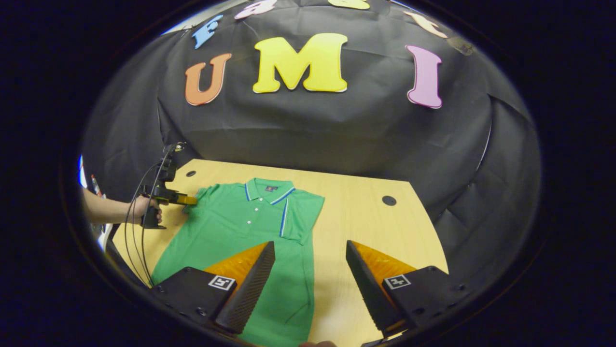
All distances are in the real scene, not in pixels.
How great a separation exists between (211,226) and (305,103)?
52.2 cm

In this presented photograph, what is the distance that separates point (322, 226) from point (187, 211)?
1.372 ft

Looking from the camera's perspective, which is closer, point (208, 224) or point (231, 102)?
point (208, 224)

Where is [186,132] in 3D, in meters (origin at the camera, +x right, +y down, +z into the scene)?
(-0.644, -0.254, 0.601)

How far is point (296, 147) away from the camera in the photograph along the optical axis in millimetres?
583

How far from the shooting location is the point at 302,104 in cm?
48.3

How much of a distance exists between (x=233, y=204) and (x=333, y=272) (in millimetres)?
353

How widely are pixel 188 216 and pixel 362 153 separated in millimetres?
643

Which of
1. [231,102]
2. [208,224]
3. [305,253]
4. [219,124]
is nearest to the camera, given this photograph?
[305,253]

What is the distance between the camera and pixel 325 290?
212 mm

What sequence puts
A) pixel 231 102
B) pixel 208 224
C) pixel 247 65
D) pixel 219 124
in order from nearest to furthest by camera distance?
pixel 208 224 → pixel 247 65 → pixel 231 102 → pixel 219 124

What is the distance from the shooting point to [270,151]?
612mm

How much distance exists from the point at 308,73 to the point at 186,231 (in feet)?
2.18

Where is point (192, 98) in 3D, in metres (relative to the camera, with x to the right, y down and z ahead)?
(-0.548, -0.412, 0.496)

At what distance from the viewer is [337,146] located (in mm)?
553

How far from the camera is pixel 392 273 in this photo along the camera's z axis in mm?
71

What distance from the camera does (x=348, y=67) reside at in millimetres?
380

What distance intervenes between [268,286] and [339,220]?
0.866ft

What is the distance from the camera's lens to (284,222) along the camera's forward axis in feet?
1.21

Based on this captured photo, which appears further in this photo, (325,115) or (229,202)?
(325,115)

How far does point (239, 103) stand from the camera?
50.8 cm

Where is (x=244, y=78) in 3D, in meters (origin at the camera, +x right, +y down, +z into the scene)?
(-0.243, -0.415, 0.450)

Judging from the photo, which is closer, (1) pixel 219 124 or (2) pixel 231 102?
(2) pixel 231 102
